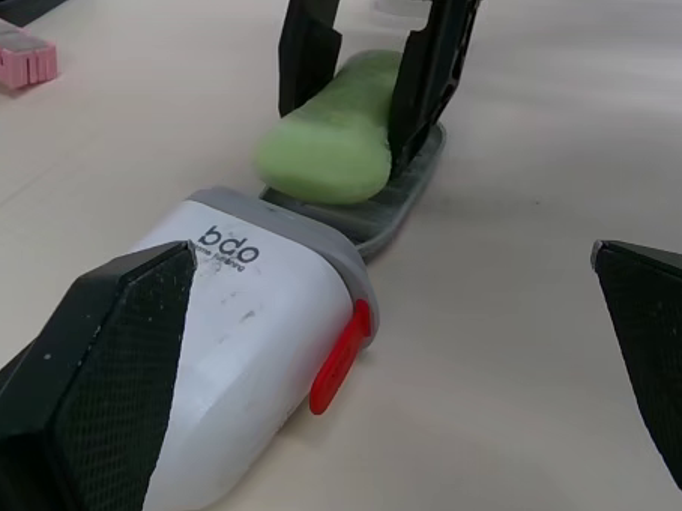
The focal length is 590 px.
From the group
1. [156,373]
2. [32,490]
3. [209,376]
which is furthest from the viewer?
[209,376]

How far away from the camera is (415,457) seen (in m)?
0.142

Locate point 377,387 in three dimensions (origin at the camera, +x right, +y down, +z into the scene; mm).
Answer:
(10, 35, 161)

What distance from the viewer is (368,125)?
0.616 ft

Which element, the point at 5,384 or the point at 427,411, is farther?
the point at 427,411

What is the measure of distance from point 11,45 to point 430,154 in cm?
22.9

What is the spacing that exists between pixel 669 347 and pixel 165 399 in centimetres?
7.1

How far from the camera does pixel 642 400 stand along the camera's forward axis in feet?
0.289

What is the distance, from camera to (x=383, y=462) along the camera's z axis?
14.3 cm

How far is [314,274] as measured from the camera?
0.151m

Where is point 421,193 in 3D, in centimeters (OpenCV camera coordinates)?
(3.0, -2.4, 22.2)

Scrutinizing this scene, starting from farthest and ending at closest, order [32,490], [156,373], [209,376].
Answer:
[209,376]
[156,373]
[32,490]

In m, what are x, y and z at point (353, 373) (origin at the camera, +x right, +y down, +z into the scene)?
(0.004, 0.032, 0.166)

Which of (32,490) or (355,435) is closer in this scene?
(32,490)

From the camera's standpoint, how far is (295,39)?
0.653ft

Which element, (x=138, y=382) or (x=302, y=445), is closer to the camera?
(x=138, y=382)

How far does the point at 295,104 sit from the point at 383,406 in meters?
0.107

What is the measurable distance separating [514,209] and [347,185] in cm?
6.7

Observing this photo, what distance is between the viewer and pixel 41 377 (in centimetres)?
6.2

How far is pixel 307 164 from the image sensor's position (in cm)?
18.3

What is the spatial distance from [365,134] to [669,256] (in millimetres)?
116

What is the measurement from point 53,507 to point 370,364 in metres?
0.112

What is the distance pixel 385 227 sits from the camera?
20.2 centimetres
